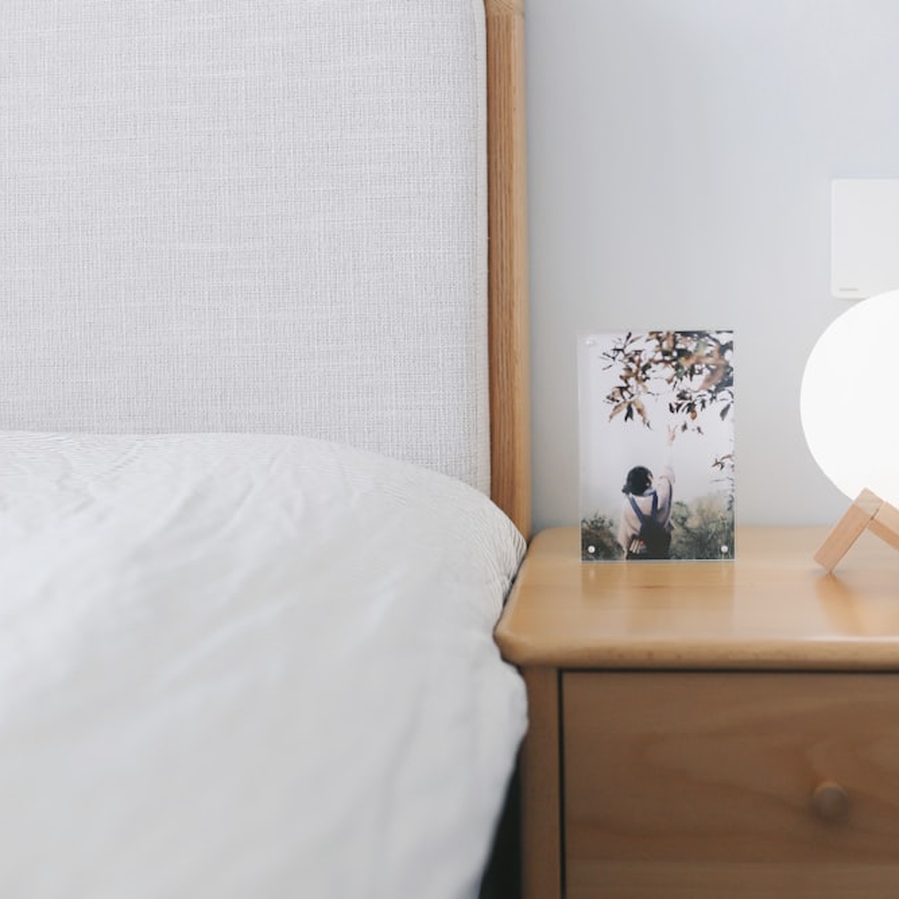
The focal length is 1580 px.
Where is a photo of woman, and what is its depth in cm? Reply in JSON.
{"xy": [657, 446], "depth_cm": 101.8}
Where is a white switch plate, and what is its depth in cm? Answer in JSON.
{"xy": [891, 235], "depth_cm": 114.4}
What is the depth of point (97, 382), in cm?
111.3
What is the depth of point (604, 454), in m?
1.02
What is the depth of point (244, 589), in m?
0.76
